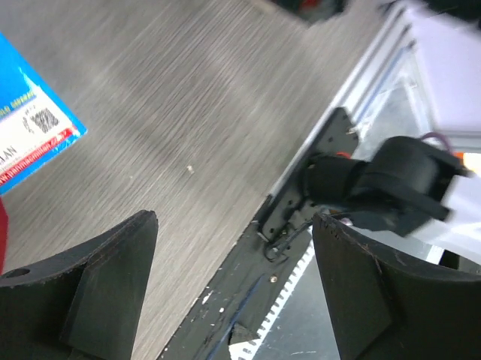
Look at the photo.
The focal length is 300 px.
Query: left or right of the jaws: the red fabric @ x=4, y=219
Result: Hmm, left.
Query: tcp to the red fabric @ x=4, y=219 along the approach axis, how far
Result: Around 22 mm to go.
